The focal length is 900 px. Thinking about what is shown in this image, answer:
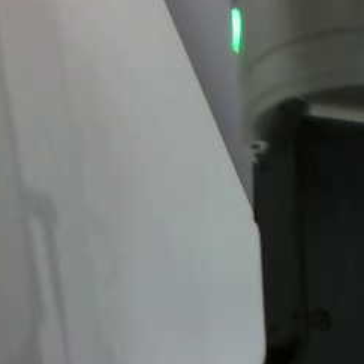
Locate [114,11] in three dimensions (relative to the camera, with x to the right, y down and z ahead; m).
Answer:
(-0.031, -0.080, 0.435)

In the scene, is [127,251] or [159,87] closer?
[127,251]

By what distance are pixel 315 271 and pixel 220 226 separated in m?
0.351

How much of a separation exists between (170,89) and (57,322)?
28.5 cm

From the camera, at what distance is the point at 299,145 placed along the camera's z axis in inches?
7.27

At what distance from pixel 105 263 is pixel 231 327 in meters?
0.178

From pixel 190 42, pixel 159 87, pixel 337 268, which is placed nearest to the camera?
pixel 337 268

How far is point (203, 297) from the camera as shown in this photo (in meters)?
0.419

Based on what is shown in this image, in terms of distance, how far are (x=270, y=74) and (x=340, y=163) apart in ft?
0.079

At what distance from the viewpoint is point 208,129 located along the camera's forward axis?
60.5 cm

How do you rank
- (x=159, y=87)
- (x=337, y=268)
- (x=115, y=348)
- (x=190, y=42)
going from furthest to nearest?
(x=190, y=42) → (x=159, y=87) → (x=115, y=348) → (x=337, y=268)

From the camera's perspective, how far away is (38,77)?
0.294 metres

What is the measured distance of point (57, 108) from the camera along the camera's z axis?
0.303 metres

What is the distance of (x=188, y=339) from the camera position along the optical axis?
36.4 centimetres

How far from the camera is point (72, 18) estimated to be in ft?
1.176

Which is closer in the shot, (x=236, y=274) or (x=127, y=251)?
(x=127, y=251)

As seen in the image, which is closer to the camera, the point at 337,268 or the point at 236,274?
the point at 337,268

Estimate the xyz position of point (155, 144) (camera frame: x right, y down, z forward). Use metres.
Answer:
(-0.013, -0.017, 0.426)

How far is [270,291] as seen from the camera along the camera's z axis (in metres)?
0.183

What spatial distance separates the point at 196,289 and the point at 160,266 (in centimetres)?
5.3

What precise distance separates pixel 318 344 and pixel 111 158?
19.2 centimetres

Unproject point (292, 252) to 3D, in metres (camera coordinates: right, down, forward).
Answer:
(0.022, 0.014, 0.177)

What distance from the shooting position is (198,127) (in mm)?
560
